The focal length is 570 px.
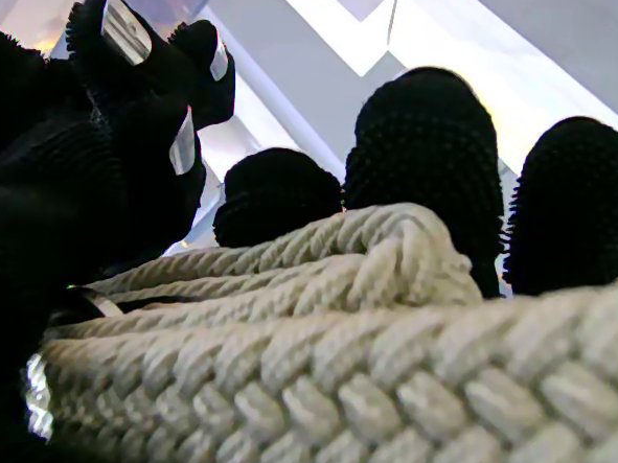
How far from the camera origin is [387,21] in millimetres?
448

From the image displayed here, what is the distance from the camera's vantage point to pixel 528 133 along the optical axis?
390 millimetres

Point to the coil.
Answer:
(290, 277)

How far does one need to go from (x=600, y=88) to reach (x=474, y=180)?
14.04 inches

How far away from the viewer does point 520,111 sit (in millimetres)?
395

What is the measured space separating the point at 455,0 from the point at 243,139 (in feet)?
0.670

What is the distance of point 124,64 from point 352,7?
1.264 ft

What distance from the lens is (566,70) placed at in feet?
1.266

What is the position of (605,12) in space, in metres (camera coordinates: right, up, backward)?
(0.200, 0.148, -0.381)

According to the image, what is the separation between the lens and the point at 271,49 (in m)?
0.492

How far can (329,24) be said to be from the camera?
0.470 metres

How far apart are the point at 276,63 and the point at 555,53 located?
0.728ft

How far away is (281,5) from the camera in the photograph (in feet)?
1.619

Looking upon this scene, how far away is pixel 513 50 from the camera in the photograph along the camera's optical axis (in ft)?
1.322

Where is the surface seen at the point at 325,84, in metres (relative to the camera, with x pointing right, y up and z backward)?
(0.014, 0.121, -0.465)
